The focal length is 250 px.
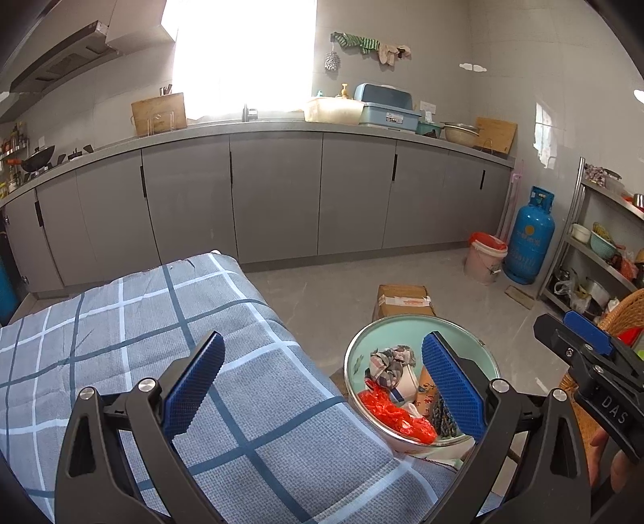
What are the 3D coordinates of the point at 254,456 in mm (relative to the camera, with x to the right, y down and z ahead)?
(-63, 179, 175)

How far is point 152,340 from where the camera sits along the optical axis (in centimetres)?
28.0

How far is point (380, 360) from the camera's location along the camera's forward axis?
35.5 centimetres

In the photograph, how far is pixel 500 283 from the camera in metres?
1.336

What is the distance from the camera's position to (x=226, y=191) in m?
1.038

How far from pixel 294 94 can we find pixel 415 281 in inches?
55.30

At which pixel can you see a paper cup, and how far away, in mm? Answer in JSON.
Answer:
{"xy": [406, 383], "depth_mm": 352}

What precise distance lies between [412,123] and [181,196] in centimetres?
140.0

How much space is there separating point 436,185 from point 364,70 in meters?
0.985

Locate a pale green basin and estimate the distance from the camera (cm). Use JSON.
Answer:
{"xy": [402, 329], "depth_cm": 37.1}

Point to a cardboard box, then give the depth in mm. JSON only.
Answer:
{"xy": [404, 300], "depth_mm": 917}

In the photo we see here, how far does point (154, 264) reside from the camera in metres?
1.082

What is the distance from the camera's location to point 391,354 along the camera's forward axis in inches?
14.44

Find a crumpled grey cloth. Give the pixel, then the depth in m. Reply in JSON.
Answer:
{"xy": [388, 361], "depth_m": 0.358}

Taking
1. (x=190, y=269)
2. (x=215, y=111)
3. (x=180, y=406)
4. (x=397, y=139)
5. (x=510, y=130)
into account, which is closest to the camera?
(x=180, y=406)

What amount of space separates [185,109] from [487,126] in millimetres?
2317

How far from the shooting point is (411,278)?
53.46 inches

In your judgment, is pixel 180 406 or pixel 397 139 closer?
pixel 180 406

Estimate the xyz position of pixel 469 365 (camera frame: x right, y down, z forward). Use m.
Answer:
(0.056, 0.038, 0.077)

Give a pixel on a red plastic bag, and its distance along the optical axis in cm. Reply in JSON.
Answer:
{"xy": [392, 413], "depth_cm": 23.2}

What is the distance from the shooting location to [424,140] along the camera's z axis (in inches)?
46.24

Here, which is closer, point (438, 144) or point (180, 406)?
point (180, 406)

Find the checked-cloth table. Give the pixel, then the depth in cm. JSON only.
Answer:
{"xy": [161, 343], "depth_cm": 27.8}
